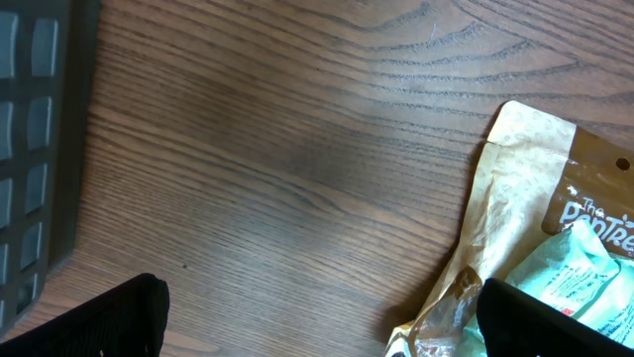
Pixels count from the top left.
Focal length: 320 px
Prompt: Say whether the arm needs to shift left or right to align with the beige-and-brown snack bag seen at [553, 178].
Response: right

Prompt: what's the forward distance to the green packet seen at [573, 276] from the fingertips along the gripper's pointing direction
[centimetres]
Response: 5.1 centimetres

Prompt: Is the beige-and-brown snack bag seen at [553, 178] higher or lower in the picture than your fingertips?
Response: higher

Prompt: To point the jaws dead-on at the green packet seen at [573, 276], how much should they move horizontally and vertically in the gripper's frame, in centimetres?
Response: right by 12.8 centimetres, down by 4.1 centimetres

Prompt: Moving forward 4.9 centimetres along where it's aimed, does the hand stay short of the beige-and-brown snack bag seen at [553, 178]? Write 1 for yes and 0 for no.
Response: 1

